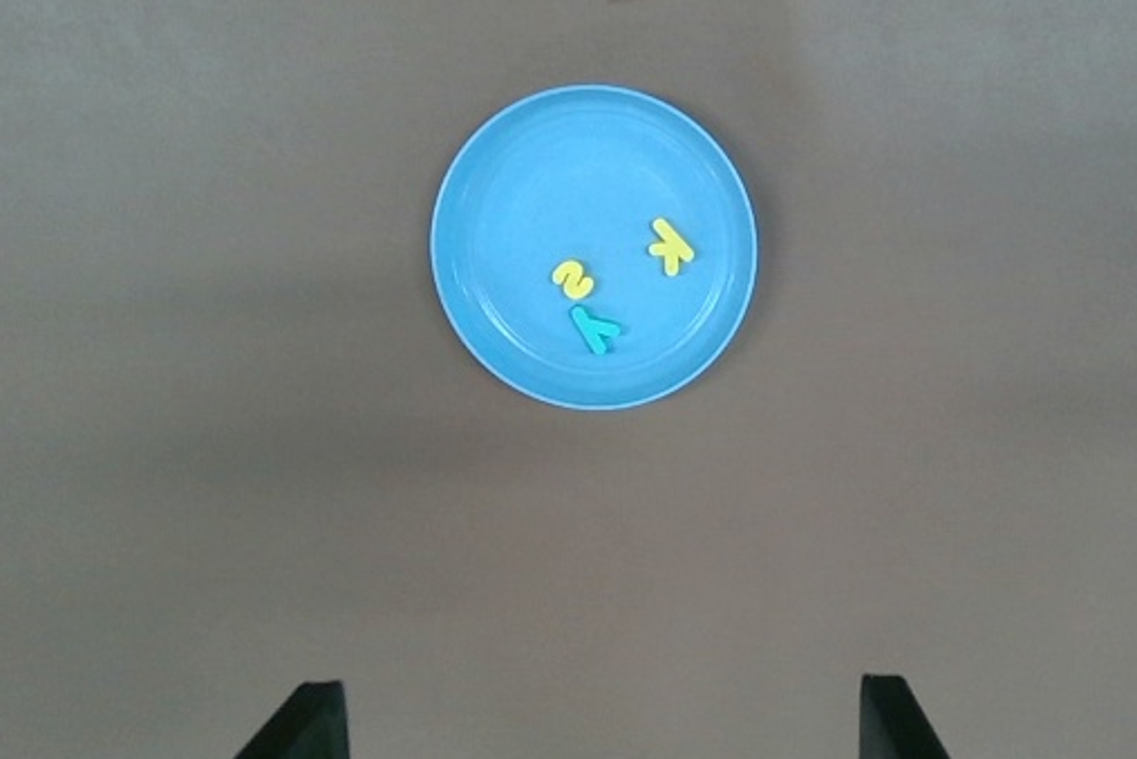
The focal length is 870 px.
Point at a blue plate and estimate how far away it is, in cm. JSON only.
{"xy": [598, 186], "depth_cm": 53.4}
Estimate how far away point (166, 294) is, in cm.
55.5
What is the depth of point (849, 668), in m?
0.636
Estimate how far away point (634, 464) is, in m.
0.590
